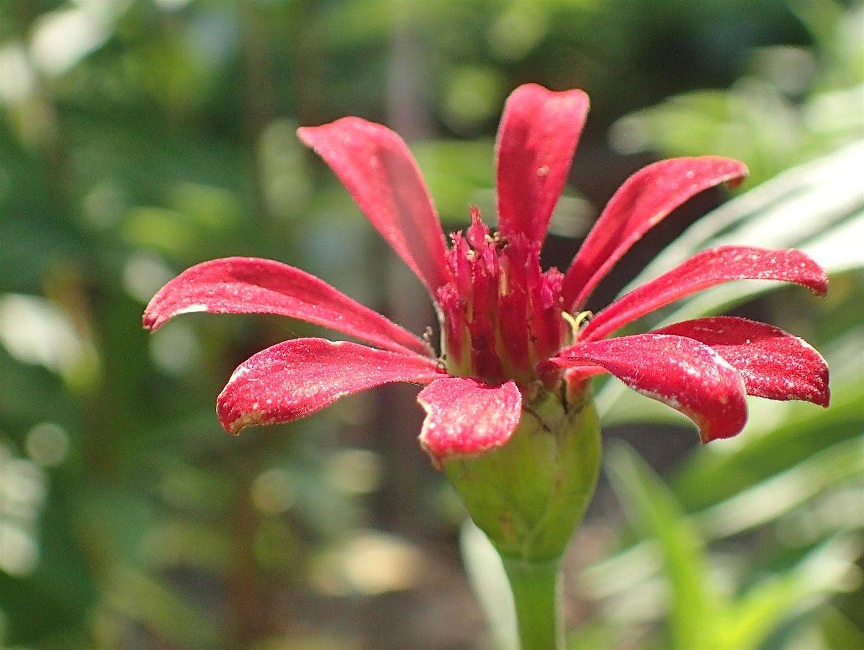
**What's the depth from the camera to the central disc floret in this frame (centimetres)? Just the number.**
9.1

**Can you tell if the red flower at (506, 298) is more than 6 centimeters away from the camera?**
yes

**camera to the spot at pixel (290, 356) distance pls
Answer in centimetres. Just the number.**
8.2

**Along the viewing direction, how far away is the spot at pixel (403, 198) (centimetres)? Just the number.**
9.7

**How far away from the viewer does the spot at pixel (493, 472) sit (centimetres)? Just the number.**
8.6

